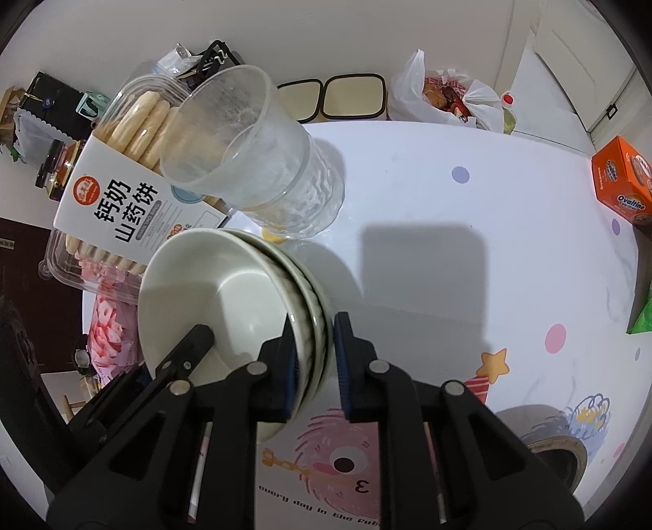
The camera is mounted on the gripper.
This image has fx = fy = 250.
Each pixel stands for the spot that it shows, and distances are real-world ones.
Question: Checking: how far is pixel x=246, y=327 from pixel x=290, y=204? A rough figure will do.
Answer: Around 8 centimetres, point to point.

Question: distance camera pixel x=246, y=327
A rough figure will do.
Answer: I'd say 15 centimetres.

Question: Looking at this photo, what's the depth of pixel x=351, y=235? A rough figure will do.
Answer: About 19 centimetres from the camera.

